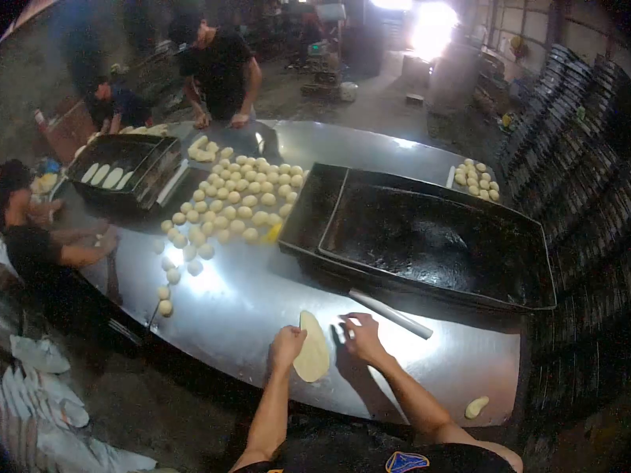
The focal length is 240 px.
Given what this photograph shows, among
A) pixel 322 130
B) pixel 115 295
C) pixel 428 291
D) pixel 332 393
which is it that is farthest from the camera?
pixel 322 130

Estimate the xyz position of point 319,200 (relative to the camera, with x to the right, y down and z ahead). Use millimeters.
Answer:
(11, -110, 730)

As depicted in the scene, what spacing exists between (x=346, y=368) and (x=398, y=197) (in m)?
0.58

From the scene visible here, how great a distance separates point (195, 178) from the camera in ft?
3.52

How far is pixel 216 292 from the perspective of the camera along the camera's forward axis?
697mm

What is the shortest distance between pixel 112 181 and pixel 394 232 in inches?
49.94

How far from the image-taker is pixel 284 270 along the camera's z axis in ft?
2.37

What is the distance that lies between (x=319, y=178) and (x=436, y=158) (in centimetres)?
71.2

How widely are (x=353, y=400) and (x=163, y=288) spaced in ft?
2.26

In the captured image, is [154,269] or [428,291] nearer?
[428,291]

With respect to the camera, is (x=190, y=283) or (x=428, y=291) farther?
(x=190, y=283)

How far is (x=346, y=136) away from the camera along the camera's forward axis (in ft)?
3.88

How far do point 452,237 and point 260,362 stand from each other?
0.69m

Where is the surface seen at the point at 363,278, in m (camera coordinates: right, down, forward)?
(0.134, 0.116, 0.665)

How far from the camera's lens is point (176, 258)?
0.76 meters

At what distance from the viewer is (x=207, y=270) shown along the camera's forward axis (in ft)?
2.42

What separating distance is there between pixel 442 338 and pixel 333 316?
336 mm

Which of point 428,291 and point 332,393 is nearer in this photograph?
point 332,393

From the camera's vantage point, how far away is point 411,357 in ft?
1.89

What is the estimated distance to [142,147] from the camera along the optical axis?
3.031ft

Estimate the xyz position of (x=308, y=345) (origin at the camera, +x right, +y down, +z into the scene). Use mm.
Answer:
(-17, 288, 597)

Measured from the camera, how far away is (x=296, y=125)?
49.48 inches

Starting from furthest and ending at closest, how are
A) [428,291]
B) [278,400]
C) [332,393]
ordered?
[428,291], [332,393], [278,400]
